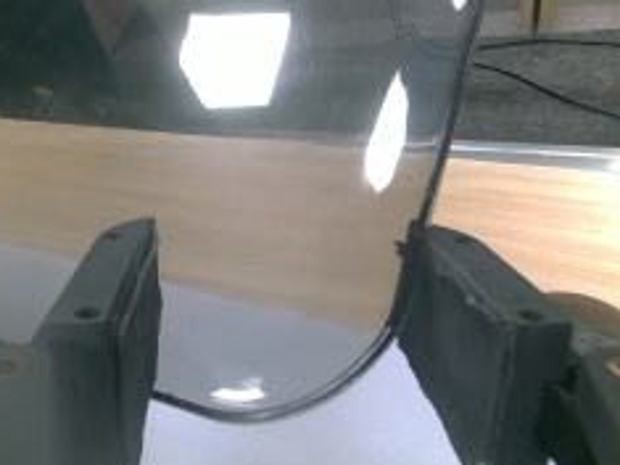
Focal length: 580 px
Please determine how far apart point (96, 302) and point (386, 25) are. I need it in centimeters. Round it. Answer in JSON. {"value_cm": 20}
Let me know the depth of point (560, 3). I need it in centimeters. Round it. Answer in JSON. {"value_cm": 135}
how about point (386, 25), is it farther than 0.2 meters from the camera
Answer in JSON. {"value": true}
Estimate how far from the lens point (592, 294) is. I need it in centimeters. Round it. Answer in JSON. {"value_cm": 22}
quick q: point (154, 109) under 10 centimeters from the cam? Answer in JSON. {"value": false}
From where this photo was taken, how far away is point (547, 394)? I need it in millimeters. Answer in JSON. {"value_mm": 75}
